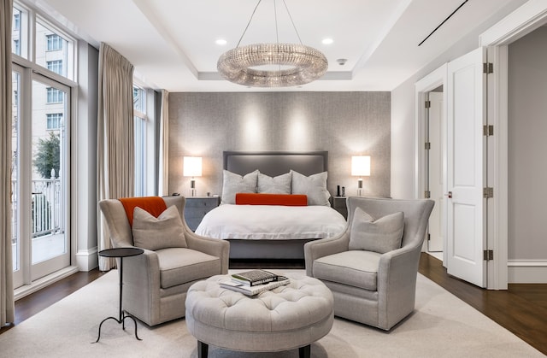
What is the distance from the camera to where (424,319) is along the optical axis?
2.68 m

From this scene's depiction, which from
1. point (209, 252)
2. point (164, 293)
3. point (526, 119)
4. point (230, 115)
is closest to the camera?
point (164, 293)

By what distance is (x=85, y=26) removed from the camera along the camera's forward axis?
11.9ft

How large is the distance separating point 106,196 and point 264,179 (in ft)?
7.94

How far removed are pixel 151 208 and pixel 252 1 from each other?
217 centimetres

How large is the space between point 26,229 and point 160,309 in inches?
71.6

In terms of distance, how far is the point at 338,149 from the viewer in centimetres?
639

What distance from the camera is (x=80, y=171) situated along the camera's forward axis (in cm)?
418

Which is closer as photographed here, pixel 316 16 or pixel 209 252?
pixel 209 252

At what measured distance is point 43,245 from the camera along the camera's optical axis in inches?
147

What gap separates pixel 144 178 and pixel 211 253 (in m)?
3.69

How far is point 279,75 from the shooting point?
3.82 m

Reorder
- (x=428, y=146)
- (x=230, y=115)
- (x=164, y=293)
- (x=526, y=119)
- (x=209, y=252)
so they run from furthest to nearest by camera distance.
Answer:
(x=230, y=115) > (x=428, y=146) > (x=526, y=119) > (x=209, y=252) > (x=164, y=293)

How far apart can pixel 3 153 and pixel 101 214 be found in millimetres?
1661

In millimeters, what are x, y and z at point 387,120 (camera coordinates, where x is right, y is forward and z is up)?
(2007, 6352, 1037)

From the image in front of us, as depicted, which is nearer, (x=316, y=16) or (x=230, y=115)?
(x=316, y=16)

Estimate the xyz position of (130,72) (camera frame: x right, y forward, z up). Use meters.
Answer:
(-1.91, 4.82, 1.42)

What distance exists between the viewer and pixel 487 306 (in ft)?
9.77

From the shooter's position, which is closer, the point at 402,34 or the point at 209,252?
the point at 209,252

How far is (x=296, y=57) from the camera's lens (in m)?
3.04

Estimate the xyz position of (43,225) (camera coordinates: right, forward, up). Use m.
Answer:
(-2.39, 3.75, -0.49)

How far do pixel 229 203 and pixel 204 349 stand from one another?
373cm

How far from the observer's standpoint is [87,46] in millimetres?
4195
